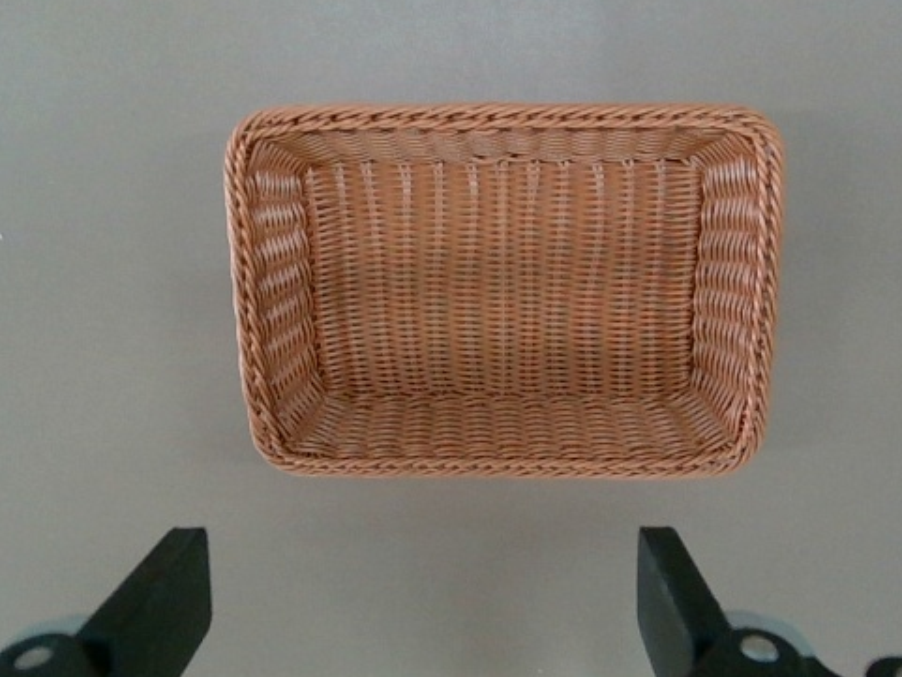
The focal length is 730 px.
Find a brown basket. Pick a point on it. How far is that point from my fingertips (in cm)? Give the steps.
Where the fingertips would meet: at (425, 543), depth ≈ 16.4 cm
Brown basket: at (488, 289), depth ≈ 51.6 cm
Forward = object depth − fingertip depth = 51.6 − 16.4 = 35.2 cm
Right of the fingertips ≈ 2.3 cm
Down from the fingertips ≈ -4.7 cm
Distance = √(forward² + right² + down²) = √(35.2² + 2.3² + (-4.7)²) = 35.6 cm
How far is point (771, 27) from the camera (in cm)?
47.8
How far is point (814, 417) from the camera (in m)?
0.535
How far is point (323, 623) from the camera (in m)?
0.580
